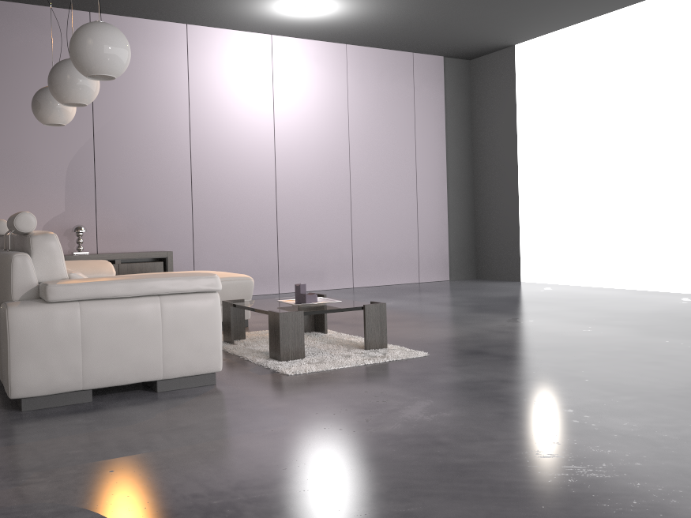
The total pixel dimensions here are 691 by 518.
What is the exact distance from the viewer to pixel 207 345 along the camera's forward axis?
3.33m

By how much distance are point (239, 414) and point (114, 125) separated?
5.16 metres

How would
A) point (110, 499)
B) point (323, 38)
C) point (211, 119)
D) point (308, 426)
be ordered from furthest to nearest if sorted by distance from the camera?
point (323, 38)
point (211, 119)
point (308, 426)
point (110, 499)

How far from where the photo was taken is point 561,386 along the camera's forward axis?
10.3 ft

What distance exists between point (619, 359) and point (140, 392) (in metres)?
2.43

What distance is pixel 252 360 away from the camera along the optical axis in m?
3.96

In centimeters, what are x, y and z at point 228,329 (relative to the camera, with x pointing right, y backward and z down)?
(-75, -453, 45)

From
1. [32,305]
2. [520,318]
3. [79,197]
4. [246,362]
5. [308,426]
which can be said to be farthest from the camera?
[79,197]

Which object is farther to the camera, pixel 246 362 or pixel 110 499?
pixel 246 362

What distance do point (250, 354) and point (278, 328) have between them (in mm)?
356

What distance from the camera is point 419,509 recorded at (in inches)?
71.9

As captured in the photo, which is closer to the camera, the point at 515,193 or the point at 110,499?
the point at 110,499

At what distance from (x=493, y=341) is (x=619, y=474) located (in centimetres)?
237

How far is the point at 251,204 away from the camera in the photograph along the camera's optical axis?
7.94 metres

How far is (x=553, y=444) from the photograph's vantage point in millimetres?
2326

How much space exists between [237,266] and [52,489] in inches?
231

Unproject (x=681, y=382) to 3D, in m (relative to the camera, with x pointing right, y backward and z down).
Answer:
(1.51, -3.14, 0.55)

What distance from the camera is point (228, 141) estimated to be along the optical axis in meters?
7.79

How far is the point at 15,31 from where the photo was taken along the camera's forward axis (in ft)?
22.0

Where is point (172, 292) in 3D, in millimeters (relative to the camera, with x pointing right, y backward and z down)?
(-799, -3246, 154)

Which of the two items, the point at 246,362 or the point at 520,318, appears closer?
the point at 246,362

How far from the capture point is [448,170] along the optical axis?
936 centimetres

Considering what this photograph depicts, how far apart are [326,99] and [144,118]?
87.1 inches
